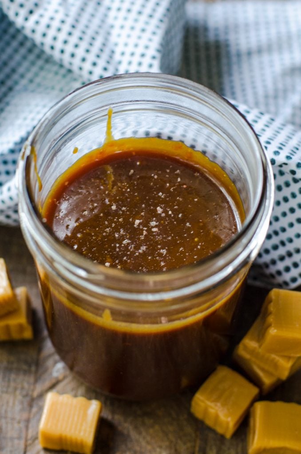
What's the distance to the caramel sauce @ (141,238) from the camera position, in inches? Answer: The depth is 13.0in.
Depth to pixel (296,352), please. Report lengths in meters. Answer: About 0.352m from the camera.
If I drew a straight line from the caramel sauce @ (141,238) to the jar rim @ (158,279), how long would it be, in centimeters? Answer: They're about 3.7cm apart.
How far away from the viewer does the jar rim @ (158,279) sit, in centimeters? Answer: Somewhere near 29.6cm.
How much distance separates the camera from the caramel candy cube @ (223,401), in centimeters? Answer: Approximately 35.5cm.
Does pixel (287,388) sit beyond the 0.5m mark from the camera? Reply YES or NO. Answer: NO
